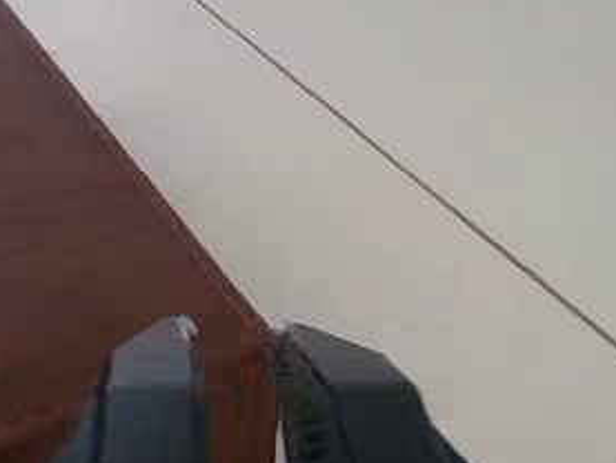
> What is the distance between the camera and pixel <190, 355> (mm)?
Around 82 millimetres.
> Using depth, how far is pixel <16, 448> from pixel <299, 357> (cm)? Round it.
Just about 5 centimetres.
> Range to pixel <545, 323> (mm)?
252 millimetres from the camera.
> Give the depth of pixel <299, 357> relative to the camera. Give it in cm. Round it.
Somewhere near 9 centimetres.
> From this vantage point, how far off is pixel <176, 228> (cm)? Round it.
It's roughly 15 centimetres from the lens.
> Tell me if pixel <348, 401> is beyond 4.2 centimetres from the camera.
yep
